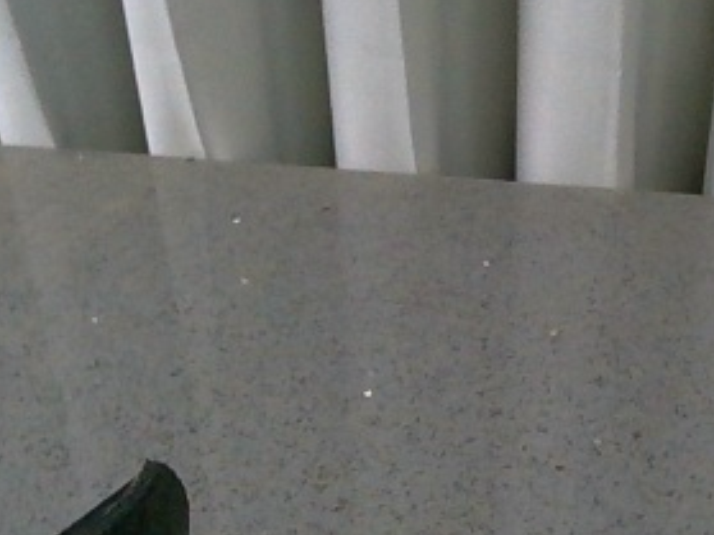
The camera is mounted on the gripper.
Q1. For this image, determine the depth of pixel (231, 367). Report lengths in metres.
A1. 0.531

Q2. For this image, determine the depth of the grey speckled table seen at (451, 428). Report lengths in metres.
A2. 0.475

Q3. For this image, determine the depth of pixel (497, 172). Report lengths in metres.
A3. 0.747

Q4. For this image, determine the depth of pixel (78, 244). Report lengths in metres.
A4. 0.658

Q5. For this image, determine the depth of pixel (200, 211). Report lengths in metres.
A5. 0.689

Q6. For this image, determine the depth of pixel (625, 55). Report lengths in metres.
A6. 0.638

